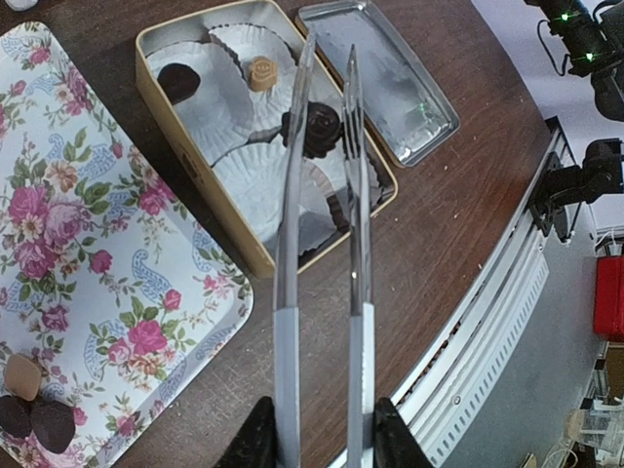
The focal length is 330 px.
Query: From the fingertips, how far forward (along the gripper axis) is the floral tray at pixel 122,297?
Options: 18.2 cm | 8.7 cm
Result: 8.7 cm
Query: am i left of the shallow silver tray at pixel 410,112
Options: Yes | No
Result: Yes
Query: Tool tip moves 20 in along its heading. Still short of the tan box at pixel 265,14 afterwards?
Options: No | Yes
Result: No
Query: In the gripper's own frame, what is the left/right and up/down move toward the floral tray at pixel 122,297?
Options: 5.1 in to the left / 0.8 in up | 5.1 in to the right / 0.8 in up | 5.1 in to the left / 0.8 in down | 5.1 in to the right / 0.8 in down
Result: 5.1 in to the left / 0.8 in down
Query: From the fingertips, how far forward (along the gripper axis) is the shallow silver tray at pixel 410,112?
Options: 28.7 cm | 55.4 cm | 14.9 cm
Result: 28.7 cm
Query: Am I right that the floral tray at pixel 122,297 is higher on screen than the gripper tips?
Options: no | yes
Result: yes
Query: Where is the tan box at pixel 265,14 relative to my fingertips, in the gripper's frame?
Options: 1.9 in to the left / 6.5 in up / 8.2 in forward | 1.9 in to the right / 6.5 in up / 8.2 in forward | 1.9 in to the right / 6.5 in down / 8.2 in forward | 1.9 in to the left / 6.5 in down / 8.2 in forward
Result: 1.9 in to the left / 6.5 in up / 8.2 in forward
